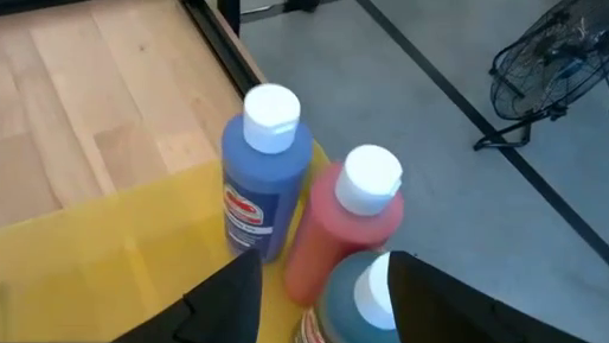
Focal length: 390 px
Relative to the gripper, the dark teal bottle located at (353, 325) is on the right.
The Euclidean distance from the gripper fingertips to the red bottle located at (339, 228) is 8 cm.
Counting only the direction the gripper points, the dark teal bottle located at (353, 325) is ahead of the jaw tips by 4 cm.
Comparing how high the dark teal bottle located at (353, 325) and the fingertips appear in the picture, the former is lower.
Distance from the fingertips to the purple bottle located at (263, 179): 10 cm.
